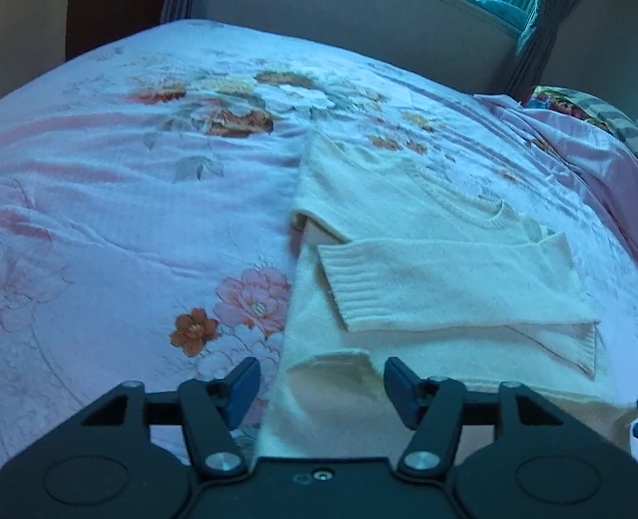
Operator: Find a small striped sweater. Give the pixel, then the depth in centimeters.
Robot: not found
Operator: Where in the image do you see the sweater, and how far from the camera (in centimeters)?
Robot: (423, 268), 28.0 cm
